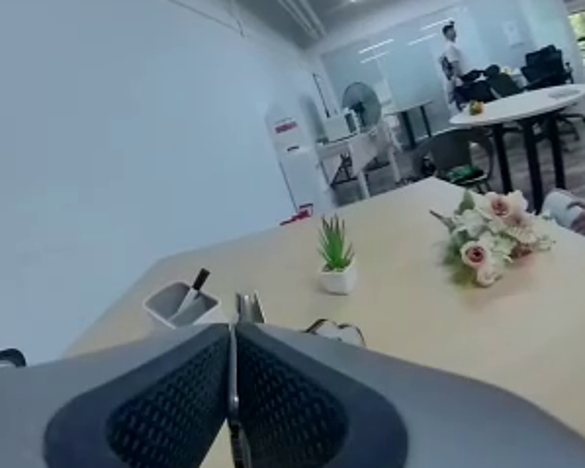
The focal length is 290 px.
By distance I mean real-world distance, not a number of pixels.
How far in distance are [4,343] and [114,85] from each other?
1.045 meters

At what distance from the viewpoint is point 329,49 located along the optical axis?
4.621 meters

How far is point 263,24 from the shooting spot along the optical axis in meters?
3.435

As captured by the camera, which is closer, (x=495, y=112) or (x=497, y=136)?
(x=495, y=112)

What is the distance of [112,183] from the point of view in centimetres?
94.5

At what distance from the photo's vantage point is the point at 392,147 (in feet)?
11.923

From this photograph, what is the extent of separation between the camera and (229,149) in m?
1.848

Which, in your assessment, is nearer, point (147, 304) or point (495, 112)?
point (147, 304)

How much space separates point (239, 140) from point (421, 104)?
153.08 inches

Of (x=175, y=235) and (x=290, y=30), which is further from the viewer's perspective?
(x=290, y=30)

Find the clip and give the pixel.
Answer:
(239, 318)

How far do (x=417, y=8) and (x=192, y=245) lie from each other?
17.351ft

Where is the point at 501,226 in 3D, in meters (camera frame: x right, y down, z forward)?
(0.315, -0.002, 0.418)

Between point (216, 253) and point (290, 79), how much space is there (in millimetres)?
3755

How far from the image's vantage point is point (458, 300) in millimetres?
411

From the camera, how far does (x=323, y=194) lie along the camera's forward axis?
2754 millimetres

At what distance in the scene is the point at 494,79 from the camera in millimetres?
3122

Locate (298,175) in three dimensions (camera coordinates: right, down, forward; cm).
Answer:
(6.2, -53.6, 270.5)
